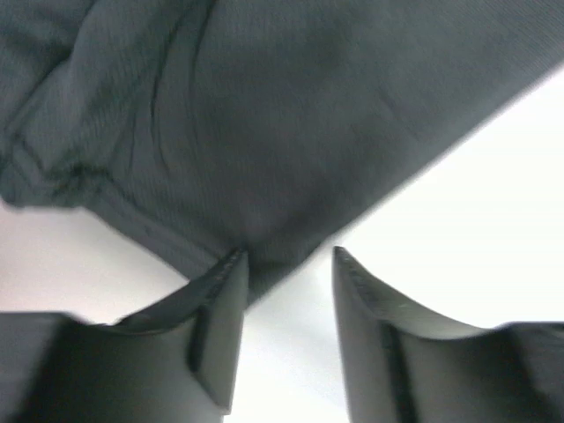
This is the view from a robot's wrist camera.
point <251, 331> distance to camera:
19.5 cm
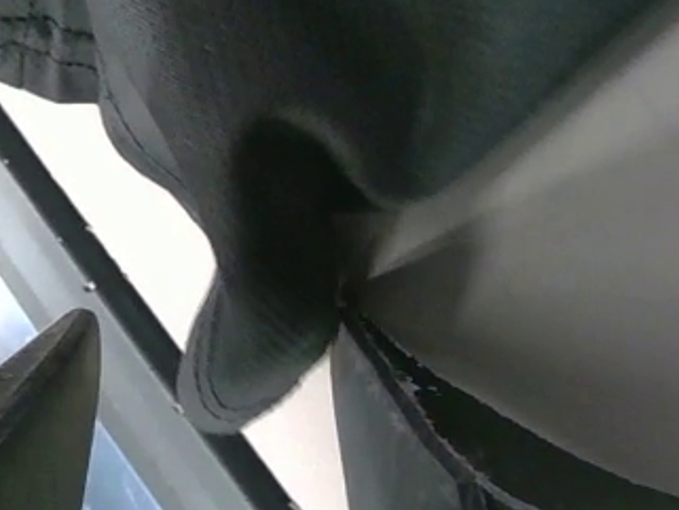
point <500, 147> distance to camera:
9.7 cm
